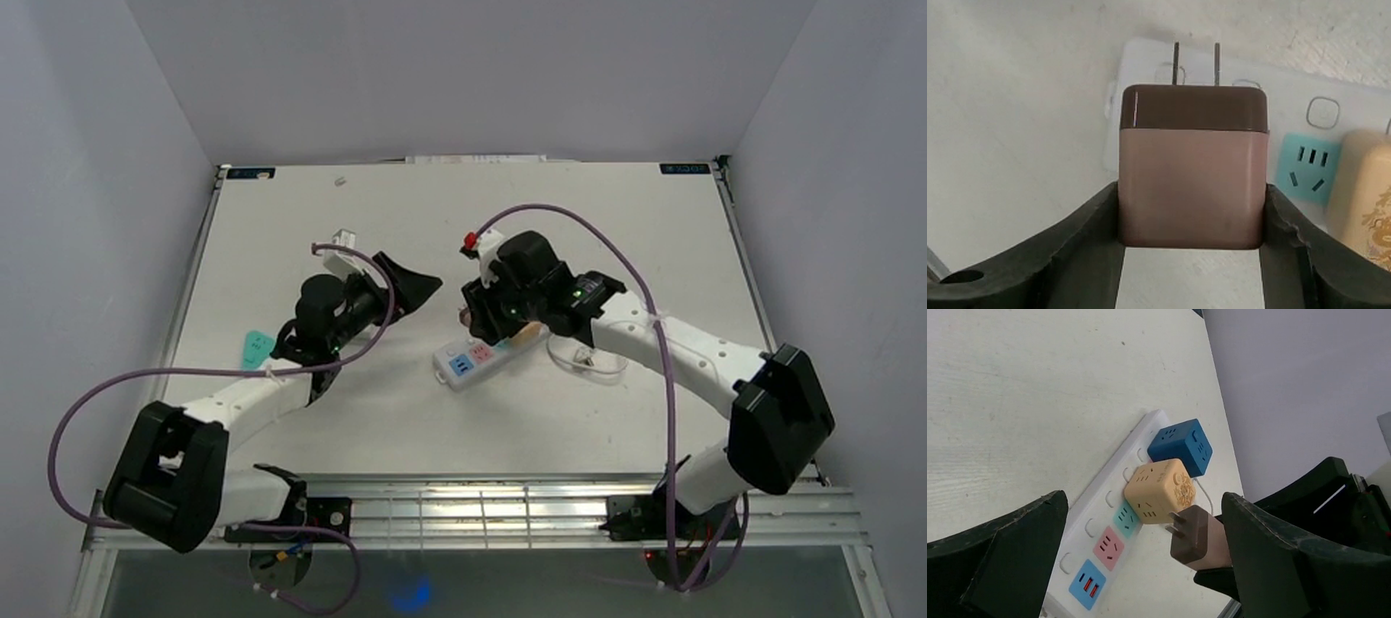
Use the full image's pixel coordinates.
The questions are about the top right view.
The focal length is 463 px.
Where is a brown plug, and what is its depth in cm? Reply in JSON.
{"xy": [1190, 165], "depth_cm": 12.5}
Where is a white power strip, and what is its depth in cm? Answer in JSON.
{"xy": [1367, 105], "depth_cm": 24.0}
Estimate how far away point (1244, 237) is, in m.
0.127
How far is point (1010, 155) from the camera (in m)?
0.303
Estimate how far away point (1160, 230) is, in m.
0.125
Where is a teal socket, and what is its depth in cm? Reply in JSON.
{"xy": [1307, 170], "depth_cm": 24.7}
